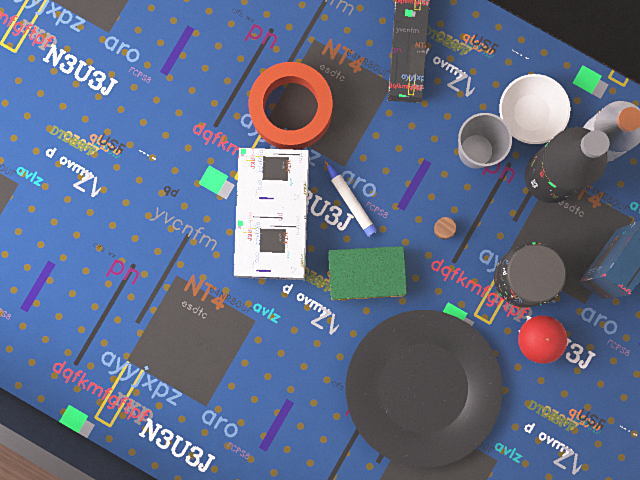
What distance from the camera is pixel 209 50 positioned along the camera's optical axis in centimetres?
178.9

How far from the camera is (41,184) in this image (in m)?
1.78

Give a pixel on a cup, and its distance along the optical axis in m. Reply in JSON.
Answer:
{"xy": [484, 140], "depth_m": 1.771}

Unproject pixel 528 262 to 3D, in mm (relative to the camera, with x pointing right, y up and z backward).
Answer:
(270, -29, -1640)

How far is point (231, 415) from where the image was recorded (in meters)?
1.75

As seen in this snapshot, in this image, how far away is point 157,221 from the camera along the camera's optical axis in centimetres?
177.1

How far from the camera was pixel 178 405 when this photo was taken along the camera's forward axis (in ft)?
5.74

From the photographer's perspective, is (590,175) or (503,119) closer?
(590,175)

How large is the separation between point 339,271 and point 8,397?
0.48m

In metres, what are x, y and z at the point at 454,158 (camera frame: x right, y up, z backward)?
(0.188, 0.114, -1.774)

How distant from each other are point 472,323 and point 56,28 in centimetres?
71.8

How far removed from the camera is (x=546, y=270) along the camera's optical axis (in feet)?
5.38

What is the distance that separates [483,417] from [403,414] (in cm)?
10.9

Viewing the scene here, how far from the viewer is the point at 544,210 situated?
176.7 cm

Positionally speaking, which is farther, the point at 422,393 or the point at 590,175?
the point at 422,393

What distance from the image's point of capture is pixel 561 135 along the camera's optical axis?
1.58 meters

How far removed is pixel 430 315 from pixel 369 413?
0.16 m
